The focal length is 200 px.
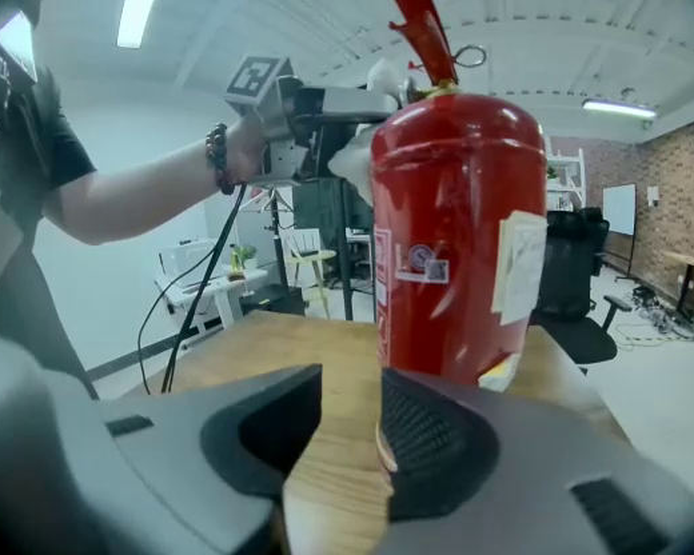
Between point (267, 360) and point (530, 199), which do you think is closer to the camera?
point (530, 199)

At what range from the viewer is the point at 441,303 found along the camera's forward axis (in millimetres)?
103

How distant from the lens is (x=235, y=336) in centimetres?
58.9

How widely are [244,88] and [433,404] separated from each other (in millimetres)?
287

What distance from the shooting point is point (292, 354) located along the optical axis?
49.9cm

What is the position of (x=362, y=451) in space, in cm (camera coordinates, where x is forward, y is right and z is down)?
(24.9, 2.1, 25.8)

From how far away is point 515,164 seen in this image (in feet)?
0.23

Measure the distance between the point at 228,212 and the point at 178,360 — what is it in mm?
1472

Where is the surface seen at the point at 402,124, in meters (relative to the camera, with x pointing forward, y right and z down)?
(0.090, 0.030, -0.083)

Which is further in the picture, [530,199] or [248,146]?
[248,146]

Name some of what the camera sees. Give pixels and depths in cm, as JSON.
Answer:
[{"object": "pale sticker", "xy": [521, 264], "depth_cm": 8.3}, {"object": "fire extinguisher", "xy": [454, 246], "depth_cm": 9.1}, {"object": "small label", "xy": [422, 262], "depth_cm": 10.3}]

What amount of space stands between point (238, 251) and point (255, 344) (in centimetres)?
97.3

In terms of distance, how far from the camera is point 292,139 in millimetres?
173

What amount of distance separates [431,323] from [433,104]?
0.12m

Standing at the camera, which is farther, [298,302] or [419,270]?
[298,302]

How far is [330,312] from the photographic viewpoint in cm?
227.7

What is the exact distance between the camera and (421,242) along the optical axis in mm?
101

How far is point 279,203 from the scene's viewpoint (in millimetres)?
1324
